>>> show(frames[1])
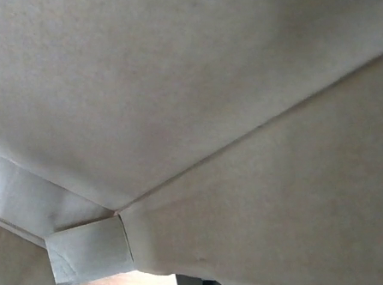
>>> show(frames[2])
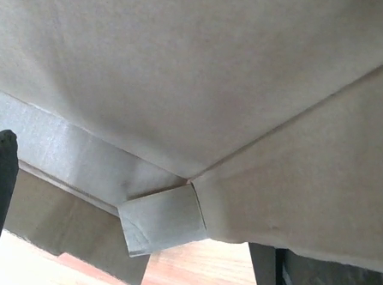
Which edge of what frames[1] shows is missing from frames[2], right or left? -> right
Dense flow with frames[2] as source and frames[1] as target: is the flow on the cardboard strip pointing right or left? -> left
